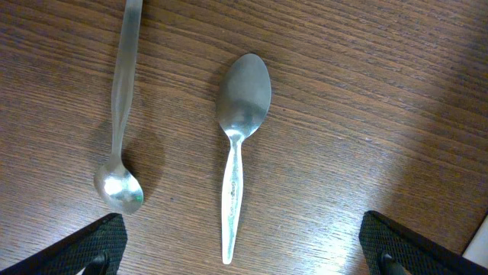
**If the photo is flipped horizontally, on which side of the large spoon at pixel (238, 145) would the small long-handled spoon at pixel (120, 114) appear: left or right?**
right

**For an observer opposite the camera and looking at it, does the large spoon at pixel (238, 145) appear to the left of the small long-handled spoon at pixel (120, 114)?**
yes

